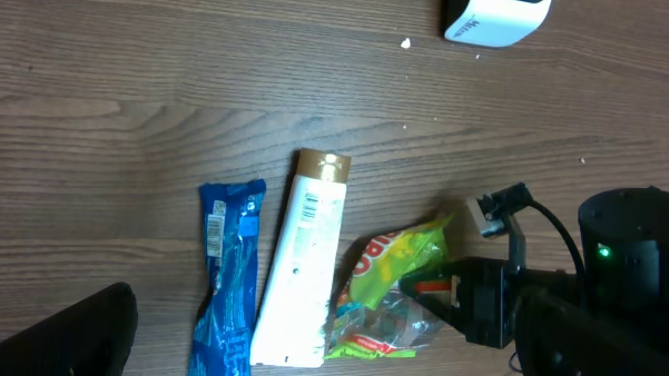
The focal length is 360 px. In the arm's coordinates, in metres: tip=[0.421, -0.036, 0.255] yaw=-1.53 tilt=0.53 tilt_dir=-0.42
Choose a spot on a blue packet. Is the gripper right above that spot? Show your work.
Blue packet: at (232, 201)
Spot straight below the gripper: (254, 217)
Gap right in the image ~ -0.018 m
Gap up in the image ~ 0.014 m
Image right, in the arm's axes = (cos(yaw), sin(yaw)) = (cos(-1.53), sin(-1.53)) = (0.041, -0.999)
Image up, in the arm's axes = (-sin(yaw), cos(yaw)) = (0.999, 0.041)
Move = gap right * image right + gap up * image up = -0.018 * (0.041, -0.999) + 0.014 * (0.999, 0.041) = (0.013, 0.019) m
Goal = tip + move = (0.421, -0.036) + (0.013, 0.019) = (0.434, -0.017) m
Length of the move = sqrt(0.013**2 + 0.019**2) = 0.023 m
Lined up (within 0.02 m)? 0.023 >= 0.02, so no
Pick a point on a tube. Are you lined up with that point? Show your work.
Tube: at (288, 337)
Spot straight below the gripper: (254, 217)
Gap right in the image ~ 0.035 m
Gap up in the image ~ -0.117 m
Image right, in the arm's axes = (cos(yaw), sin(yaw)) = (cos(-1.53), sin(-1.53)) = (0.041, -0.999)
Image up, in the arm's axes = (-sin(yaw), cos(yaw)) = (0.999, 0.041)
Move = gap right * image right + gap up * image up = 0.035 * (0.041, -0.999) + (-0.117) * (0.999, 0.041) = (-0.115, -0.040) m
Goal = tip + move = (0.421, -0.036) + (-0.115, -0.040) = (0.306, -0.076) m
Length of the move = sqrt((-0.115)**2 + (-0.040)**2) = 0.122 m
Lined up (within 0.02 m)? 0.122 >= 0.02, so no
